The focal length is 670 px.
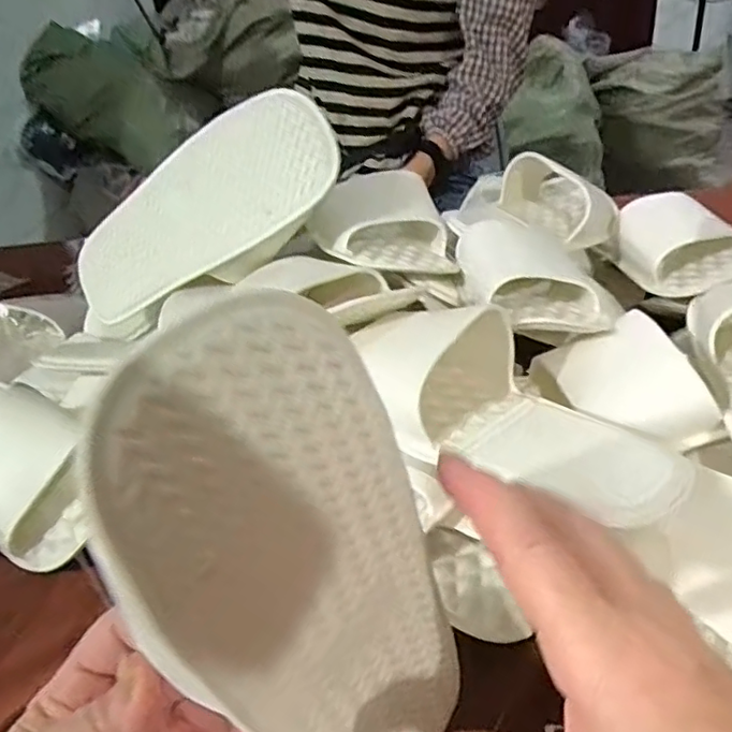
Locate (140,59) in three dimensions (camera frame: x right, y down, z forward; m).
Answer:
(-0.751, -1.018, 2.239)

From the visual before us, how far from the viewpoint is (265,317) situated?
188 mm

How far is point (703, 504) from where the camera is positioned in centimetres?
34.2

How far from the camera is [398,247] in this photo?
1.786 feet

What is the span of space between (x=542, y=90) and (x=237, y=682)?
2.478m

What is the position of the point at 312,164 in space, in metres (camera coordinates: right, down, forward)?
(-0.038, -0.144, 0.483)

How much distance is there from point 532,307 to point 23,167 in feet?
6.282

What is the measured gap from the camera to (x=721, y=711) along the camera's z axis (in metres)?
0.166

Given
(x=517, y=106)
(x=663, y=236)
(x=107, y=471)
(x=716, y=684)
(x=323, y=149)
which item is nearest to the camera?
(x=107, y=471)

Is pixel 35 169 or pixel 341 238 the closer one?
pixel 341 238

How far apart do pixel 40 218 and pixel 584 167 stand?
180.7 cm

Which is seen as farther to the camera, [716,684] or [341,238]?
[341,238]

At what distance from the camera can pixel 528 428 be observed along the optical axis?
1.322ft

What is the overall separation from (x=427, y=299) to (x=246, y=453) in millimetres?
346

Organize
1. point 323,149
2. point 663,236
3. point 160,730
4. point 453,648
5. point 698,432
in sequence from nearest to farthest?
point 160,730 → point 453,648 → point 698,432 → point 323,149 → point 663,236

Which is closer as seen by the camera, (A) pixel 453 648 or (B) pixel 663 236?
(A) pixel 453 648

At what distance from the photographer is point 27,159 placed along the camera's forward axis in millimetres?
1937

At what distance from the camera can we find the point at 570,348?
1.597 feet

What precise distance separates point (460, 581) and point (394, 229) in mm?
346

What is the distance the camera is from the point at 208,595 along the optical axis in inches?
6.97

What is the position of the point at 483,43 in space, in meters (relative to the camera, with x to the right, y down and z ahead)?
(0.160, -0.439, 0.916)

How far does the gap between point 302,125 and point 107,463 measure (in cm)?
39.5

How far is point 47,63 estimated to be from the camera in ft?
5.700
